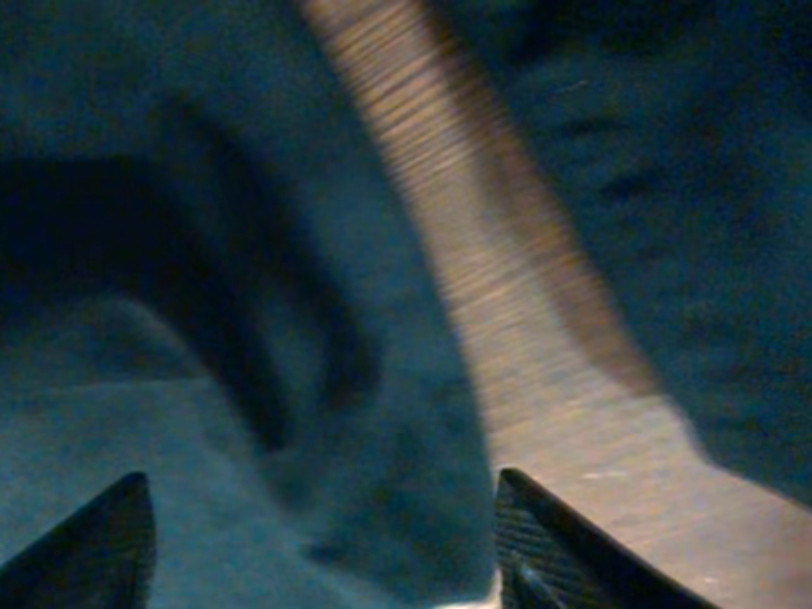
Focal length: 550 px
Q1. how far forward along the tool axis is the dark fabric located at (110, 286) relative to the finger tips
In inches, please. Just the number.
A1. 2.1

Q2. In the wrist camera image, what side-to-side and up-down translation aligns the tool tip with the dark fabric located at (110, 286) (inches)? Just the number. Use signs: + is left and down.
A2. 2.1, -0.7

